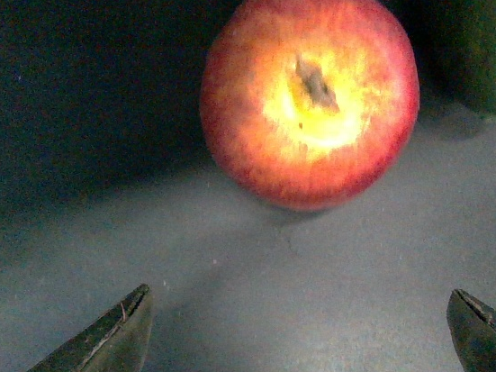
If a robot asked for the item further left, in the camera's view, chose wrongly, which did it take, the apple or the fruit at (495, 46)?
The fruit
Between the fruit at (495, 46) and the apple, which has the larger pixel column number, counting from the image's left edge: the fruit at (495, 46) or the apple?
The fruit
